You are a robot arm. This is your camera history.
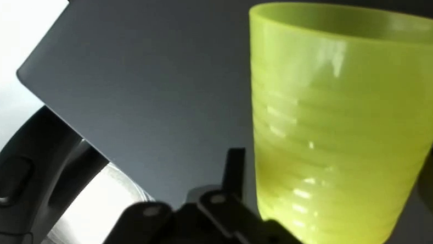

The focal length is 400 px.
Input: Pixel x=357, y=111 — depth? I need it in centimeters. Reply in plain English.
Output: Somewhere near 10.8 cm.
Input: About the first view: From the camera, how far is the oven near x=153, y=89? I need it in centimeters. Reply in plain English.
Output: Around 20.5 cm.
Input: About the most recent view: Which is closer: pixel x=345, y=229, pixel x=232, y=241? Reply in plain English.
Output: Closer: pixel x=232, y=241
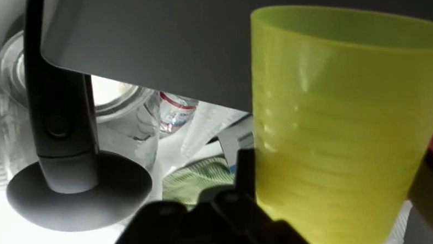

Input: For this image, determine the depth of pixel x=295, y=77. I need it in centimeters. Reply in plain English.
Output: Roughly 11.3 cm from the viewpoint.
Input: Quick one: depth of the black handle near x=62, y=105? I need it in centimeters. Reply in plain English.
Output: 29.4 cm.
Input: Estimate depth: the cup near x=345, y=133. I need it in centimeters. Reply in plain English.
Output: About 11.5 cm.
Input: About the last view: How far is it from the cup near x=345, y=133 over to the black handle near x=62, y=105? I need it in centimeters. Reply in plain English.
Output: About 23.0 cm apart.
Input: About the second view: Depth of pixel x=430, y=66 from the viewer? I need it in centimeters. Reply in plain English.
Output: About 10.1 cm.
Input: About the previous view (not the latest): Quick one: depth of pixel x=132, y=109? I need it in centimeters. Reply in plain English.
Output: Around 21.1 cm.
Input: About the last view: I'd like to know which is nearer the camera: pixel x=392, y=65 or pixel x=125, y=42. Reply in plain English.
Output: Pixel x=392, y=65, by the look of it.
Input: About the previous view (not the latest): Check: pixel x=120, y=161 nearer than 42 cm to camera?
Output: Yes.
